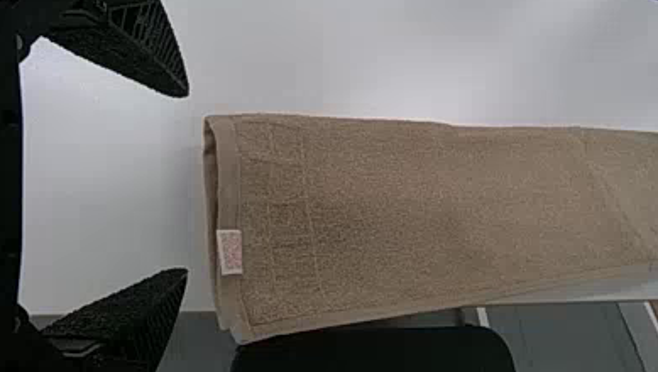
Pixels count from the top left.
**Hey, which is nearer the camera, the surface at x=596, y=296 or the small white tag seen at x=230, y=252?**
The small white tag seen at x=230, y=252

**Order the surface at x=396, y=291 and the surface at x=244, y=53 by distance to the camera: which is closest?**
The surface at x=396, y=291

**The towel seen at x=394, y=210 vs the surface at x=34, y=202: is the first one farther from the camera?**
Yes

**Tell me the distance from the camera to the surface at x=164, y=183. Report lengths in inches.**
About 10.0 in

